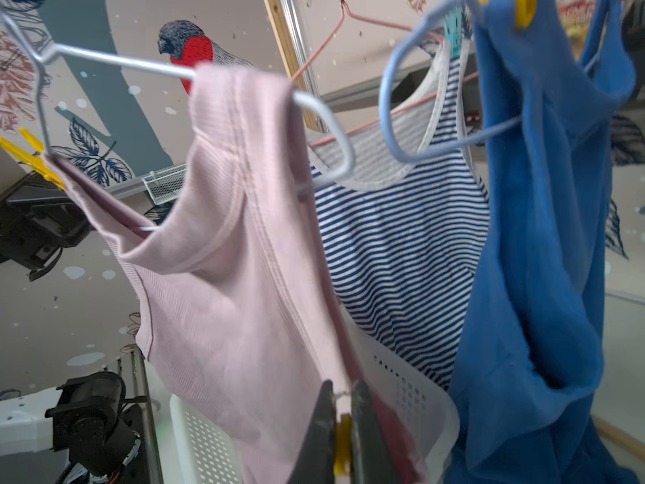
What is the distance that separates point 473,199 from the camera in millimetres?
417

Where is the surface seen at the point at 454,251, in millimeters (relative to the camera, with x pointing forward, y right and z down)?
(449, 226, 15)

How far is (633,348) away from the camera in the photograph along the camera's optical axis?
1.216 feet

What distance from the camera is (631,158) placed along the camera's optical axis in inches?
16.06

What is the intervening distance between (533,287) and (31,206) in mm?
430

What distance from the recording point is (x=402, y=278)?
42.3 centimetres

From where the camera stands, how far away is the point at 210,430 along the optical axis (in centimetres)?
39.7

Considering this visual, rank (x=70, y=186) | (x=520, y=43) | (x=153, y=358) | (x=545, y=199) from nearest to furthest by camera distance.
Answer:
(x=520, y=43) → (x=545, y=199) → (x=70, y=186) → (x=153, y=358)

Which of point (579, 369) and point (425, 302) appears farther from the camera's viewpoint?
point (425, 302)

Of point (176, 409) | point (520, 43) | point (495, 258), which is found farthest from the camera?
point (176, 409)

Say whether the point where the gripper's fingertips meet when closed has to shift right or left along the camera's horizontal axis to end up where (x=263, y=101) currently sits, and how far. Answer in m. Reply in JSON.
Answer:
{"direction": "left", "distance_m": 0.026}

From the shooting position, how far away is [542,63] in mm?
113

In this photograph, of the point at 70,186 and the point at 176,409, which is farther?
the point at 176,409

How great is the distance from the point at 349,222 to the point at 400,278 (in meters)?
0.12

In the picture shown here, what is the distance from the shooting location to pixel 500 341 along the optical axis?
0.19m

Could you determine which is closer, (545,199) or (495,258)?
(545,199)

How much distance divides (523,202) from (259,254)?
0.14 m

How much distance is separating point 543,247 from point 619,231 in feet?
1.70

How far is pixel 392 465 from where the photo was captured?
2.48 inches

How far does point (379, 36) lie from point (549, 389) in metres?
0.73

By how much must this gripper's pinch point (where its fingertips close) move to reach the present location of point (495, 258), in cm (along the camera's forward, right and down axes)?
(6.9, 10.2, -4.0)

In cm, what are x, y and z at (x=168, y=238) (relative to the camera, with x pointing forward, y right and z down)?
(13.5, -7.3, -0.2)

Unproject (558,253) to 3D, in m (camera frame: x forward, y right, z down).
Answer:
(0.137, 0.127, 0.006)

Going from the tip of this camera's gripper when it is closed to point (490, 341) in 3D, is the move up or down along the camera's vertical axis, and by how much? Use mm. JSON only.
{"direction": "down", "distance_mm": 23}

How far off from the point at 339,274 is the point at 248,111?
31.9 centimetres

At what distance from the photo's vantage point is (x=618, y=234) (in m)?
0.46

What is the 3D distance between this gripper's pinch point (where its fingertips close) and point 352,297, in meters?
0.31
